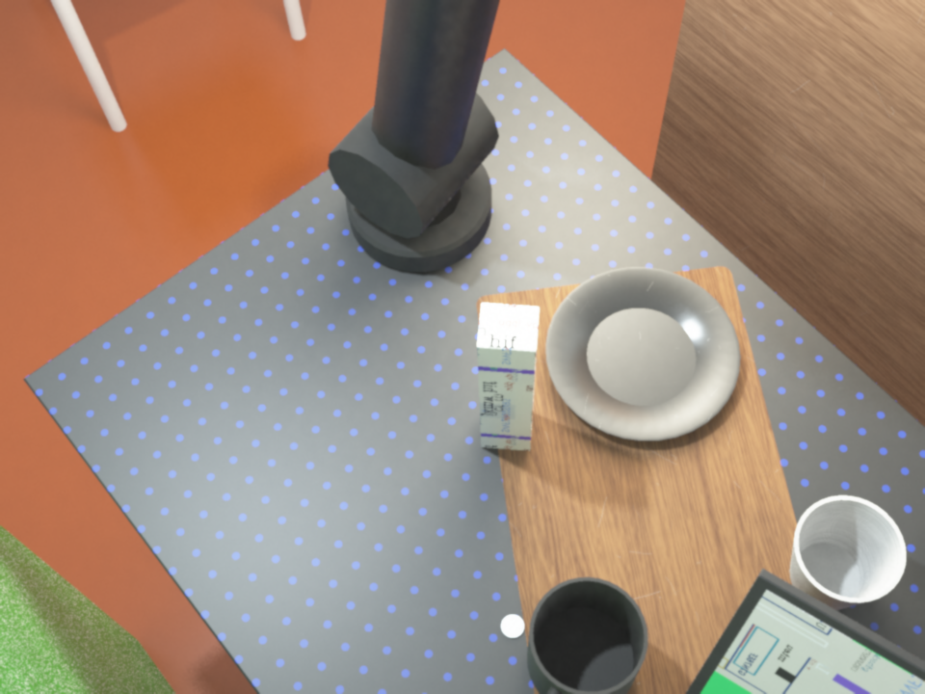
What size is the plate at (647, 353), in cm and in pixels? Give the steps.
Real span ≈ 17.5 cm
Edges: (546, 353), (739, 353)
Span in the image = 739 − 546 = 193 px
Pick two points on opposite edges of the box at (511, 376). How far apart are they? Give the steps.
Real span ≈ 4.4 cm
Edges: (478, 375), (534, 378)
Span in the image = √((534 − 478)² + (378 − 375)²) = 56 px
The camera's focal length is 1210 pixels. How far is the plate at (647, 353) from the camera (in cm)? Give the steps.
Depth = focal length × real span / span in the image = 1210 × 17.5 / 193 = 109.7 cm
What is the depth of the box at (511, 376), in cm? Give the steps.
Depth = focal length × real span / span in the image = 1210 × 4.4 / 56 = 95.1 cm
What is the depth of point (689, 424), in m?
1.067
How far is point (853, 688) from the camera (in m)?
0.814
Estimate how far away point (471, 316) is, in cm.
113.9
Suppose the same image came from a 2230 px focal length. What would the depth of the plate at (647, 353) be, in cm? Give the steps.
Depth = focal length × real span / span in the image = 2230 × 17.5 / 193 = 202.2 cm
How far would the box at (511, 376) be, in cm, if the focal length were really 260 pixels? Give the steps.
Depth = focal length × real span / span in the image = 260 × 4.4 / 56 = 20.4 cm
